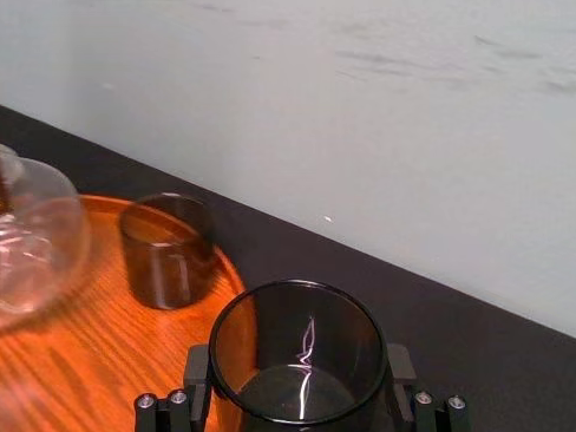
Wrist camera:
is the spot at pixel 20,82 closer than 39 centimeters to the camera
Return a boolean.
False
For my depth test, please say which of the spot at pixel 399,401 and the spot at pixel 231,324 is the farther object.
The spot at pixel 231,324.
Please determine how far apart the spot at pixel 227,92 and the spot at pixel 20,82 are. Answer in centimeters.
Approx. 36.5 centimeters.
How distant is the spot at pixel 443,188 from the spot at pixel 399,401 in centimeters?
Approx. 23.2 centimeters.
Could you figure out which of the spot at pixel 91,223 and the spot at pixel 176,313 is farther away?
The spot at pixel 91,223.
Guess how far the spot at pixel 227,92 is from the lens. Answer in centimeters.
Approx. 43.6 centimeters.
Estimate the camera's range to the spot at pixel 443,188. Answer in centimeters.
Approx. 35.8 centimeters.
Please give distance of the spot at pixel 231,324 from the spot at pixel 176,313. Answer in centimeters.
Approx. 15.3 centimeters.
